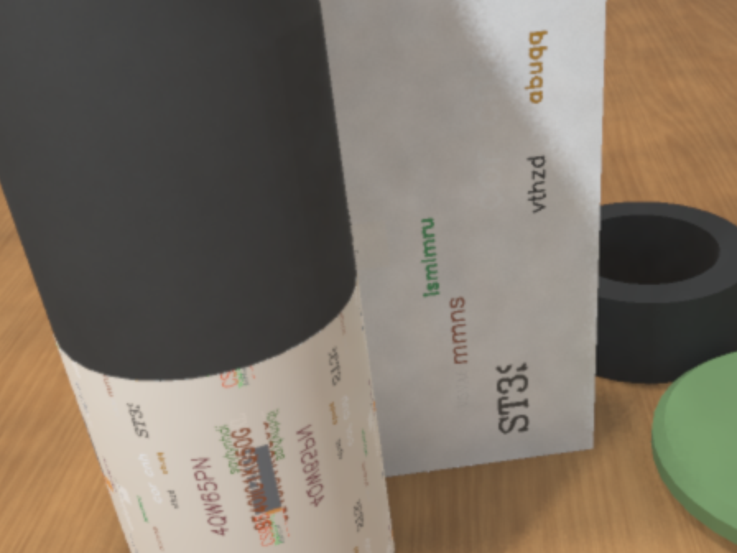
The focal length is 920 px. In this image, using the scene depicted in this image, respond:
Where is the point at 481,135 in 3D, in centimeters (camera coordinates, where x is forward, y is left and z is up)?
(34.0, -4.2, 5.2)

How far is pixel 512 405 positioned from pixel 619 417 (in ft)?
0.221

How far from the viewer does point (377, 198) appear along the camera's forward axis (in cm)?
35.0

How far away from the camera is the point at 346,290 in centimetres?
25.5

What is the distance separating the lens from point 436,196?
0.351 m

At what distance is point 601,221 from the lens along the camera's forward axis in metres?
0.511

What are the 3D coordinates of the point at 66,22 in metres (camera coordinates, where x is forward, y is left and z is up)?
(0.195, 0.062, 0.052)

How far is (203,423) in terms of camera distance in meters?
0.240

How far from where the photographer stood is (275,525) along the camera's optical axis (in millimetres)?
262

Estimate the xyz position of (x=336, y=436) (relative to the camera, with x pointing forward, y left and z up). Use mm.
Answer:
(263, 9, -46)

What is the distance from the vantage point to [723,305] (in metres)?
0.441

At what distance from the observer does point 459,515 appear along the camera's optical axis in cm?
39.3

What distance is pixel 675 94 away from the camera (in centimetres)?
79.7
